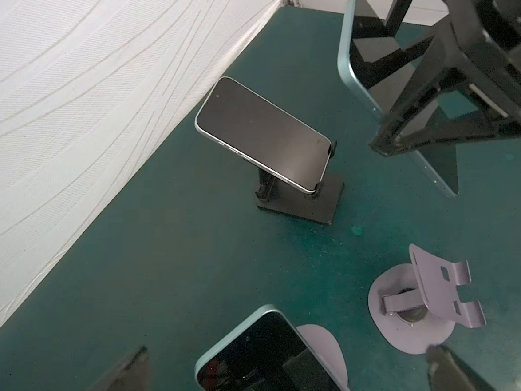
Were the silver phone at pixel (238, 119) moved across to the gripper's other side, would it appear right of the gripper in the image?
yes
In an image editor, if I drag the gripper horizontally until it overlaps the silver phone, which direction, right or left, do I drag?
left
